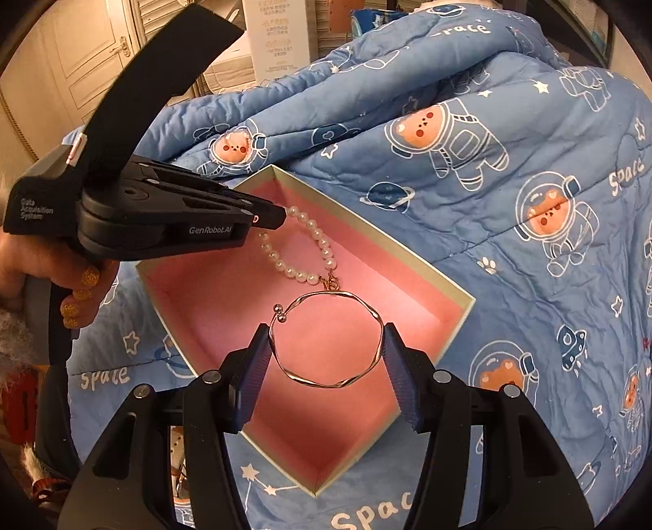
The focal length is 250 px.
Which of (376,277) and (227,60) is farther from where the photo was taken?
(227,60)

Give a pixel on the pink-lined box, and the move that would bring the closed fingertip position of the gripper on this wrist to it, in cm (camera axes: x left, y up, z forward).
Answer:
(448,285), offset (-7.8, 2.2, 1.8)

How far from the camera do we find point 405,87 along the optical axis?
19.3 centimetres

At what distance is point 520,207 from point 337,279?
0.183 m

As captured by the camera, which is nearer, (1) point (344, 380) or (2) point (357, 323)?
(1) point (344, 380)

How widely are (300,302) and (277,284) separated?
0.081ft

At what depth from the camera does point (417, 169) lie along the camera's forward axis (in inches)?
8.32

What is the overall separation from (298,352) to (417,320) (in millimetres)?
93

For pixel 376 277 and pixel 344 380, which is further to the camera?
pixel 376 277

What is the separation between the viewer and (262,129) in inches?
9.12

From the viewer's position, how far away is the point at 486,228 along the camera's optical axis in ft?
0.663

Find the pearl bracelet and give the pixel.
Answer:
(314, 240)

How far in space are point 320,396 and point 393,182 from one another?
202 millimetres

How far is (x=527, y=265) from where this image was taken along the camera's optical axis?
184 mm

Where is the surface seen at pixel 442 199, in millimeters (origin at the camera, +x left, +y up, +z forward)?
(-112, 61, 216)

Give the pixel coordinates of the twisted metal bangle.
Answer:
(377, 322)

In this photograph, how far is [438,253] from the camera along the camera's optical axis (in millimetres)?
214

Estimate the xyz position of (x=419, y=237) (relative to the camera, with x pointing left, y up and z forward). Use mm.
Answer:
(-88, 24, 222)

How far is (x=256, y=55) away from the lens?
0.348 meters

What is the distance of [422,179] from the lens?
0.710 feet
